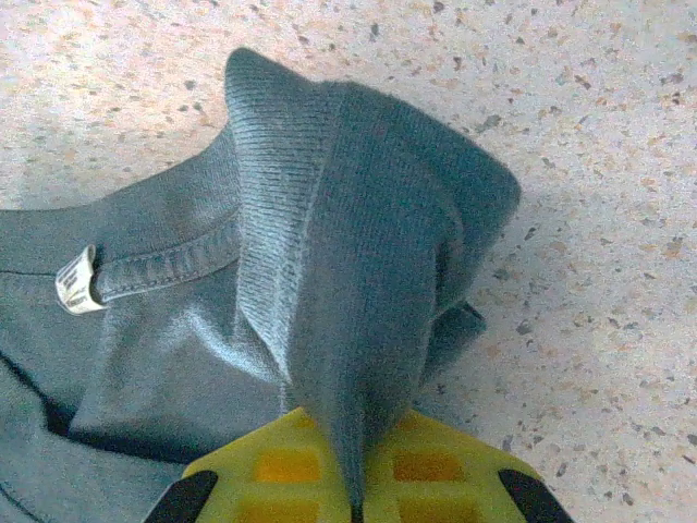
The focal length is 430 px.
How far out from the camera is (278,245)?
7.4 cm

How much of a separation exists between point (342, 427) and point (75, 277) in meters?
0.11

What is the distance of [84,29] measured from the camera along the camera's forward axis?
173mm

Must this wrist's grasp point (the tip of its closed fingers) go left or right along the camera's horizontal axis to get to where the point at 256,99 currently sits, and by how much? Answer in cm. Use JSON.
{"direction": "left", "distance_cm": 1.8}

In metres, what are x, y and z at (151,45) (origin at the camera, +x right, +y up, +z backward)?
(-0.076, 0.085, -0.162)

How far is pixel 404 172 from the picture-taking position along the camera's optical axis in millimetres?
72

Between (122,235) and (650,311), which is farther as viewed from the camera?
(122,235)

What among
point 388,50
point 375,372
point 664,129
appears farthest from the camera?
point 388,50

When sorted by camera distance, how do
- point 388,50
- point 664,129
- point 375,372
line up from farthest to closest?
point 388,50, point 664,129, point 375,372

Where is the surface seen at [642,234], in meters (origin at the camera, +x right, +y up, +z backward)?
(0.078, 0.008, -0.113)

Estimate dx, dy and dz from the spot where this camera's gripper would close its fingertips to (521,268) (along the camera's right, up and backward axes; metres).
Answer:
(0.048, 0.034, -0.031)

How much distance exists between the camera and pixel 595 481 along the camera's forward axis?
121 mm

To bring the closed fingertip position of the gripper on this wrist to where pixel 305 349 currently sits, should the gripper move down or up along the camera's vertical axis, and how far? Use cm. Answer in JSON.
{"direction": "up", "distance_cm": 2.1}

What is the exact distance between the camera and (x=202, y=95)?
15.6 centimetres

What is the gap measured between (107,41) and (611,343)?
0.21 m

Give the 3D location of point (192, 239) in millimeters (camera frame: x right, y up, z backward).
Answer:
(-49, 8, -132)

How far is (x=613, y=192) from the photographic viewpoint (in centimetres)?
11.4

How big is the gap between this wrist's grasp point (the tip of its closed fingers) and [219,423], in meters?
0.06

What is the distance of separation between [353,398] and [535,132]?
0.09 metres

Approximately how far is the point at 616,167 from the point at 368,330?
0.296 ft

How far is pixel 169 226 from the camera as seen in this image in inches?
5.33

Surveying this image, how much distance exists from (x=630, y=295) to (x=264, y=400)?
0.11 meters

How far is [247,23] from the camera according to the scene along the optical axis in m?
0.15

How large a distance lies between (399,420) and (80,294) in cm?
11.5

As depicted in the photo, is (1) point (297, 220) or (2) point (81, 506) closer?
(1) point (297, 220)

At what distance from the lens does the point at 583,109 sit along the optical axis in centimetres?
11.5

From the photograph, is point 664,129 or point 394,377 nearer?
point 394,377
